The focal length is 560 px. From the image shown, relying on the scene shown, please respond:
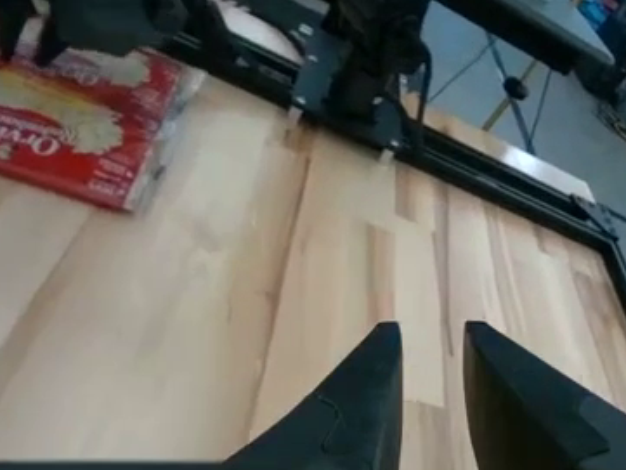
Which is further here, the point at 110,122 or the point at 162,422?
the point at 110,122

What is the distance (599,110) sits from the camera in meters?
4.069

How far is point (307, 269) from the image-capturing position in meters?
0.443

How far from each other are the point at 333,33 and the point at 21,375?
0.541m

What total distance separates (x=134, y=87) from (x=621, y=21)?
4792 mm

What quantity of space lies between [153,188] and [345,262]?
16.0 centimetres

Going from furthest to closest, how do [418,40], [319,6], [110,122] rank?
[319,6] → [418,40] → [110,122]

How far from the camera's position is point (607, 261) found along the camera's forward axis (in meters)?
0.653

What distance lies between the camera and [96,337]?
1.105 feet

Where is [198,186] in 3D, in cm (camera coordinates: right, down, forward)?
(-8.9, -3.8, 46.2)

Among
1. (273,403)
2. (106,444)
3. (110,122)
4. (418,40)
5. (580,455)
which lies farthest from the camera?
(418,40)

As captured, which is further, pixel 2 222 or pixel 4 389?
pixel 2 222

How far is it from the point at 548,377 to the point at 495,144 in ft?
2.359

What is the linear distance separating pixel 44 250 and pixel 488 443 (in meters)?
0.342

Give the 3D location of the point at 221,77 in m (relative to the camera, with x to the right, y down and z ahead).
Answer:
(-0.091, -0.161, 0.590)

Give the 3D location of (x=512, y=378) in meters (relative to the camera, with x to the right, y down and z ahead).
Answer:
(0.028, 0.020, 0.075)

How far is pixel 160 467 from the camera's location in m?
0.036

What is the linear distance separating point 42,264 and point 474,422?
0.328m

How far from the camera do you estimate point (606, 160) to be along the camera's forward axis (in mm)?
3374

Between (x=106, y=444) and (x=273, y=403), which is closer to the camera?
(x=106, y=444)

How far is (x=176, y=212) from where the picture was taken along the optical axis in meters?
0.433

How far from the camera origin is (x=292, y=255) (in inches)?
17.61

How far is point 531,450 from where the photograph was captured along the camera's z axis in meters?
0.064
